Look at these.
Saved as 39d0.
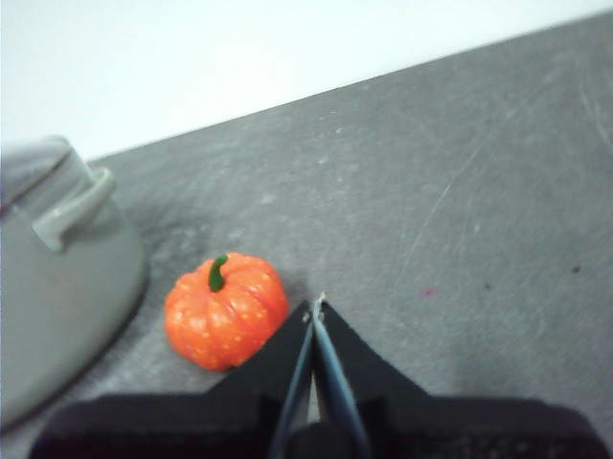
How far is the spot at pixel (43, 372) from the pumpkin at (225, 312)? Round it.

14 cm

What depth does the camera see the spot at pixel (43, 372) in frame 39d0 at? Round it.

29 cm

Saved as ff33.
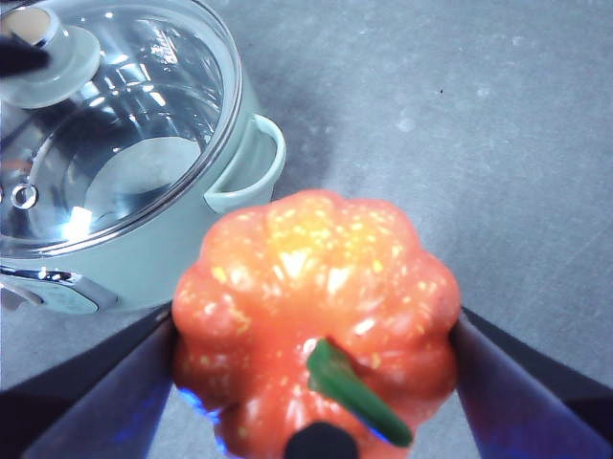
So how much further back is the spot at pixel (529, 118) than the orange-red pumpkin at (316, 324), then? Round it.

32 cm

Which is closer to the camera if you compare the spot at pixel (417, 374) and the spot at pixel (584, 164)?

the spot at pixel (417, 374)

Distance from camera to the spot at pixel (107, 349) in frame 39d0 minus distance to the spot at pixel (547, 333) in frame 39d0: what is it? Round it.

11 cm

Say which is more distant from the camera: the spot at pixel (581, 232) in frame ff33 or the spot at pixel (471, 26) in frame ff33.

the spot at pixel (471, 26) in frame ff33

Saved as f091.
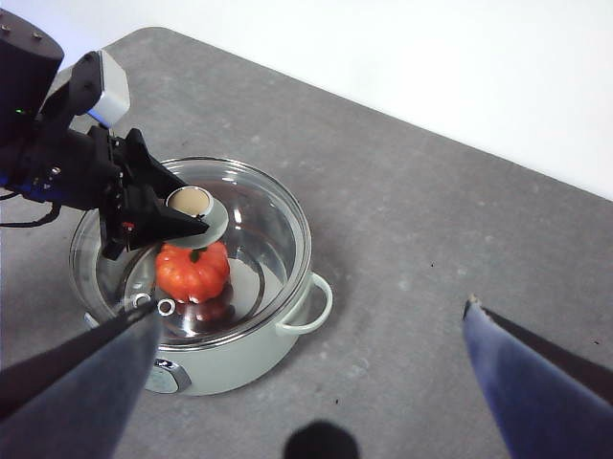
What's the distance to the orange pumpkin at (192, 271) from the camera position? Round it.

46 cm

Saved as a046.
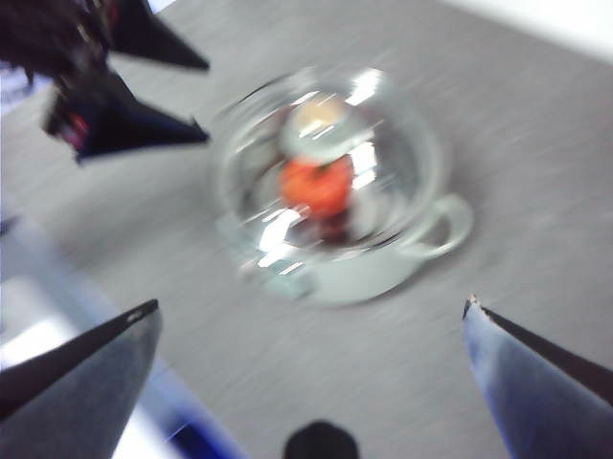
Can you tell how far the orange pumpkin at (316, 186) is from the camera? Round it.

47 cm

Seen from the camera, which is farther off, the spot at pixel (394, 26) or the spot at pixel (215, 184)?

the spot at pixel (394, 26)

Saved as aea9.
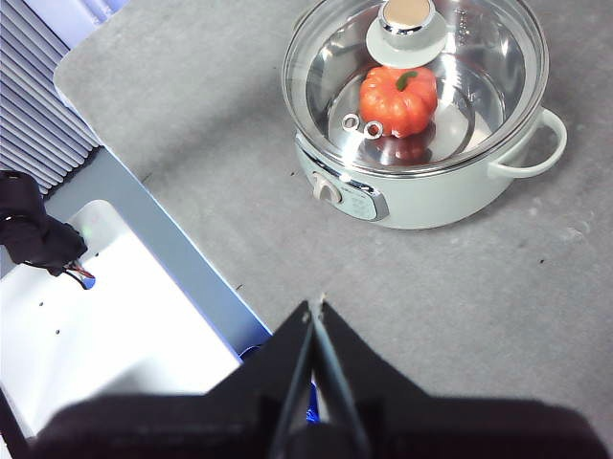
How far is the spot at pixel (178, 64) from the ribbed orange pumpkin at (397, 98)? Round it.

41 cm

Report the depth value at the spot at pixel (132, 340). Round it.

51 cm

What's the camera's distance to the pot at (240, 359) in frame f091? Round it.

42 cm

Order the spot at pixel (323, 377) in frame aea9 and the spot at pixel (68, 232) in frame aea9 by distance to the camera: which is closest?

the spot at pixel (323, 377) in frame aea9

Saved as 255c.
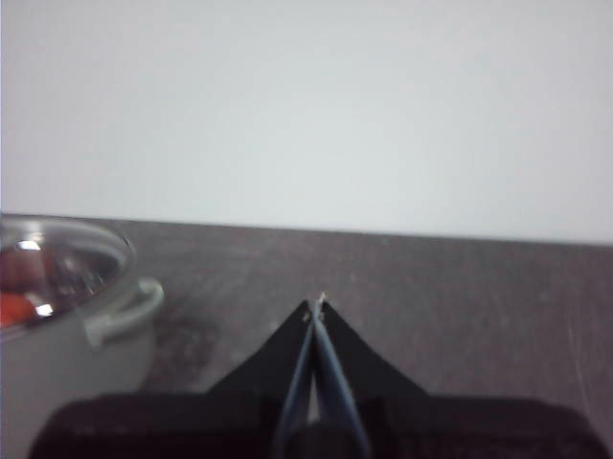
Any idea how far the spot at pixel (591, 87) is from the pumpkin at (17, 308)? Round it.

79 cm

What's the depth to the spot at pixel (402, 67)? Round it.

70 cm

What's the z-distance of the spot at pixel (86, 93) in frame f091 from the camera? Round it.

30 cm

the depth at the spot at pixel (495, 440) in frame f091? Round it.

47 cm

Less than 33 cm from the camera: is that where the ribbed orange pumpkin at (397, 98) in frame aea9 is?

no

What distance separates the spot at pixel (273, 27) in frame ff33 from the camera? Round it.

52 cm

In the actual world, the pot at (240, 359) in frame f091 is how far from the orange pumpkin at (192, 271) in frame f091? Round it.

11 cm

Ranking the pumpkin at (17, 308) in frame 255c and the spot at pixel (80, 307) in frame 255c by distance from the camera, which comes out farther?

the pumpkin at (17, 308) in frame 255c

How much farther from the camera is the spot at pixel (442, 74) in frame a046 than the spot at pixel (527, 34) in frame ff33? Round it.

20 cm

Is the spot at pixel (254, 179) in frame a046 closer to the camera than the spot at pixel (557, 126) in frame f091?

yes

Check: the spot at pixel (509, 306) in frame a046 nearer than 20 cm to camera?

no

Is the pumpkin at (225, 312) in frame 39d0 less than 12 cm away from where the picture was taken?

no

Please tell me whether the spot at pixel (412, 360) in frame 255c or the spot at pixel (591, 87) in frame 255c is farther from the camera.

the spot at pixel (591, 87) in frame 255c

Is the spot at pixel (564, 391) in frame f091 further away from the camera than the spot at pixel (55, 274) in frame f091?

no

